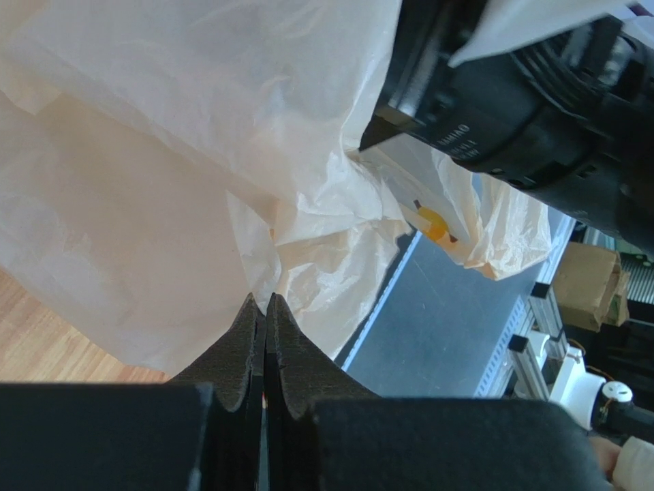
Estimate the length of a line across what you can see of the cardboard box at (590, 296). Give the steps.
Physical size ≈ 59.5 cm
Endpoints: (590, 245), (590, 330)
Size in pixels = 330 - 245 = 85 px
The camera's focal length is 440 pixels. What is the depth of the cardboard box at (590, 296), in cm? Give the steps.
Depth = focal length * physical size / size in pixels = 440 * 59.5 / 85 = 308.0 cm
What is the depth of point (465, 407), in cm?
3.2
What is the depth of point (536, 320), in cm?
81.6
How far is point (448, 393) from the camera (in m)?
0.622
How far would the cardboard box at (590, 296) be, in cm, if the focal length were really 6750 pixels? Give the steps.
Depth = focal length * physical size / size in pixels = 6750 * 59.5 / 85 = 4725.0 cm
